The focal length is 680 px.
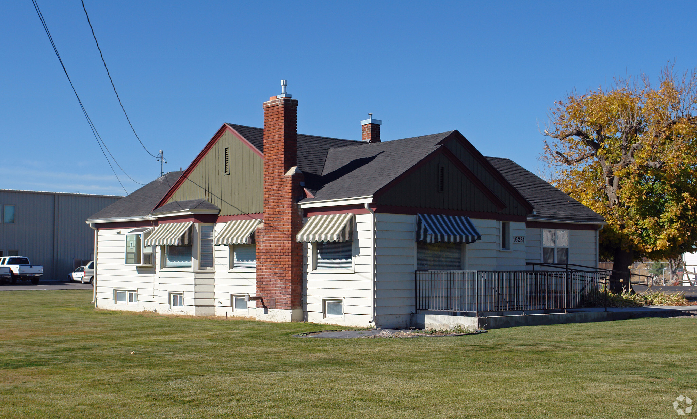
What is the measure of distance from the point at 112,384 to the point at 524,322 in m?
11.2

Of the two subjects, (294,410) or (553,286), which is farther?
(553,286)

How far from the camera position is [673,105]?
2789cm

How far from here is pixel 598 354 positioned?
39.2 feet

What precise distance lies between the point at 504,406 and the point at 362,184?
10.3 meters

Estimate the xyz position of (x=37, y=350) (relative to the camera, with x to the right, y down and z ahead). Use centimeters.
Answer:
(-581, 262, 1261)

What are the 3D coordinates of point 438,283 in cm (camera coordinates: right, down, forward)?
(232, 189, 1734)

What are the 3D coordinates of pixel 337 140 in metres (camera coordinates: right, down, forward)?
(-0.38, -2.37, 23.38)

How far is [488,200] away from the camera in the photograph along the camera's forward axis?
1961 centimetres

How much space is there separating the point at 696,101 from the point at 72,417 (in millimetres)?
27944

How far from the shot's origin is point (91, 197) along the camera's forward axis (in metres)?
56.1

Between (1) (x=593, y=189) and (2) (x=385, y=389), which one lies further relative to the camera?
(1) (x=593, y=189)

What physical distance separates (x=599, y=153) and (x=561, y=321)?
12.6 m

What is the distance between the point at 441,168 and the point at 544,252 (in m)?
6.97

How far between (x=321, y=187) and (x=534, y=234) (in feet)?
27.3

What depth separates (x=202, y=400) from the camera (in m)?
7.98

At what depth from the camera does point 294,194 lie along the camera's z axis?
59.9ft

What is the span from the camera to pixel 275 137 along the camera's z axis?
18.8m

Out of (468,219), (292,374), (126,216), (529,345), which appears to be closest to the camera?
(292,374)

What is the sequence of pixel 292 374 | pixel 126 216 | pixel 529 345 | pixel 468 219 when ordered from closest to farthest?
pixel 292 374, pixel 529 345, pixel 468 219, pixel 126 216

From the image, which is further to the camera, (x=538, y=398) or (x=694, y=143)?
(x=694, y=143)

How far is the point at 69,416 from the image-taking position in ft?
23.5

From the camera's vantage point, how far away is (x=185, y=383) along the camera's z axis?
9.05 m
